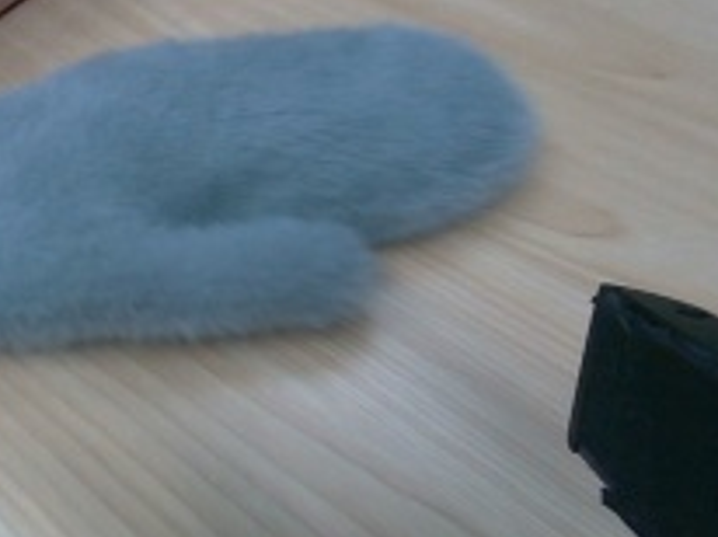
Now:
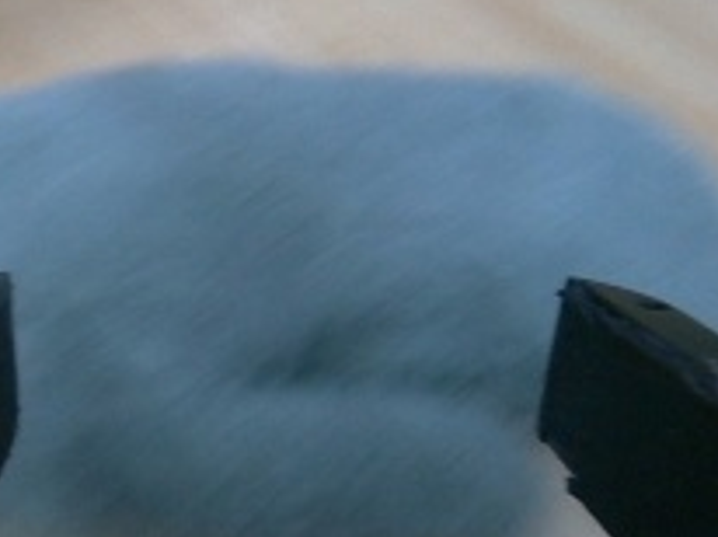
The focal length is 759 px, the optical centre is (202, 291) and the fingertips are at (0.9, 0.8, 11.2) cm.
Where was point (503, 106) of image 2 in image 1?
[344, 43]
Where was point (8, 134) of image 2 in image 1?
[23, 110]
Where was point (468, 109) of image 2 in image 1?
[309, 47]
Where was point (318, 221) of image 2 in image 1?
[207, 123]
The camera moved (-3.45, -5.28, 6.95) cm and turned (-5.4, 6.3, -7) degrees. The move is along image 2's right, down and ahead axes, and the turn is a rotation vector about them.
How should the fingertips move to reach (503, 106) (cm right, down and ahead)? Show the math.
Same point in image 1: (344, 43)
Lens distortion: small
With the camera's turn undone = (344, 43) rotated by (5.4, -6.3, 7) degrees = (297, -19)
Shift in x = 297 − 503 = -206 px
Pixels from centre = 297 − 202 = 95 px
Depth = (focal length × move right − pixels from centre × move ahead) / shift = (759 × (-3.45) − 95 × 6.95) / (-206) = (-2618.55 − 660.25) / (-206) = -3278.8 / (-206) = 15.9 cm
Right of the camera = (x − centre x) × depth / focal length = (503 − 202) × 15.9 / 759 = 6.3 cm
Down from the camera = (y − centre y) × depth / focal length = (106 − 291) × 15.9 / 759 = -3.9 cm
Offset = (right, down, depth) − fingertips = (6.3, -3.9, 15.9) − (0.9, 0.8, 11.2) = (5.4, -4.7, 4.7) cm
Between the fingers? no
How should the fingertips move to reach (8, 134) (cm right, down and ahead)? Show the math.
Same point in image 1: (23, 110)
Lens distortion: small
With the camera's turn undone = (23, 110) rotated by (5.4, -6.3, 7) degrees = (-45, -2)
Shift in y = -2 − 134 = -136 px
Pixels from centre = -2 − 291 = -293 px
Depth = (focal length × move down − pixels from centre × move ahead) / shift = (759 × (-5.28) − (-293) × 6.95) / (-136) = (-4007.52 − (-2036.35)) / (-136) = -1971.17 / (-136) = 14.5 cm
Right of the camera = (x − centre x) × depth / focal length = (8 − 202) × 14.5 / 759 = -3.7 cm
Down from the camera = (y − centre y) × depth / focal length = (134 − 291) × 14.5 / 759 = -3.0 cm
Offset = (right, down, depth) − fingertips = (-3.7, -3.0, 14.5) − (0.9, 0.8, 11.2) = (-4.6, -3.8, 3.3) cm
Between the fingers? no
